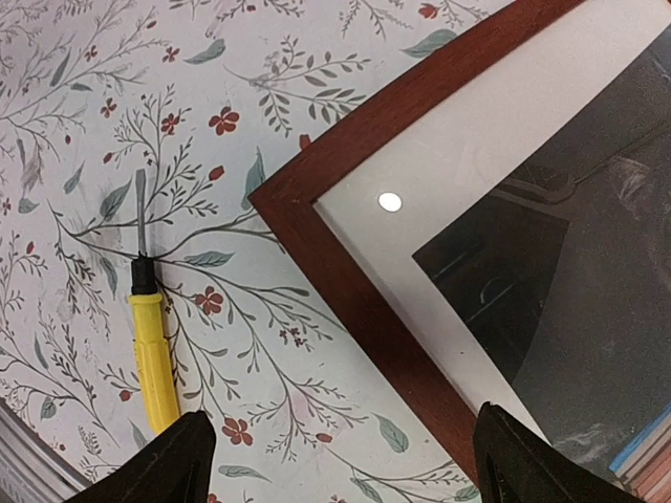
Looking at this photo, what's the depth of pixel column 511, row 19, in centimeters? 14.8cm
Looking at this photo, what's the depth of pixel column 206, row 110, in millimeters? 179mm
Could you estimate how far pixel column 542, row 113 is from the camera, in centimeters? 14.7cm
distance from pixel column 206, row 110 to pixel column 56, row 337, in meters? 0.186m
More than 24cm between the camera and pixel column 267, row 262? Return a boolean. false
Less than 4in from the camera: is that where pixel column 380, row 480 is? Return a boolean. false
